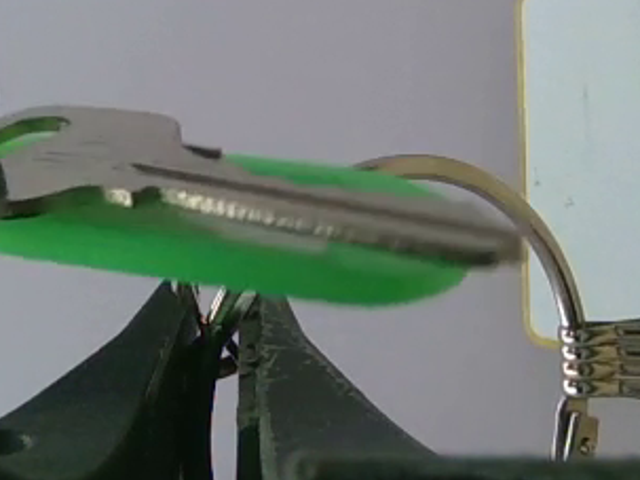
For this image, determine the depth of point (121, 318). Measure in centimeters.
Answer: 73.6 cm
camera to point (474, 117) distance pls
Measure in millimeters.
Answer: 723 mm
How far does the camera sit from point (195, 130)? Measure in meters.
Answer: 0.747 m
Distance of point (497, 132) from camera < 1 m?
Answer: yes
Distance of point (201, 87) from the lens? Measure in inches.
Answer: 29.6 in
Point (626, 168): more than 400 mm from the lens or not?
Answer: yes
